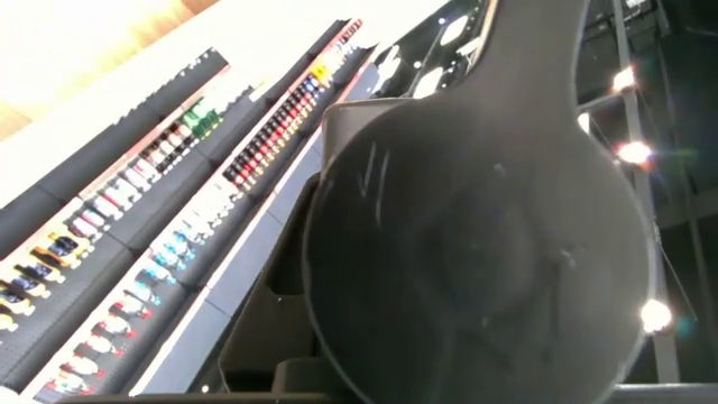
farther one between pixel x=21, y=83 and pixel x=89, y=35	Pixel x=89, y=35.
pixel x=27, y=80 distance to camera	52.8 cm.
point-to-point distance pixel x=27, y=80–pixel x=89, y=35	13.3 cm.
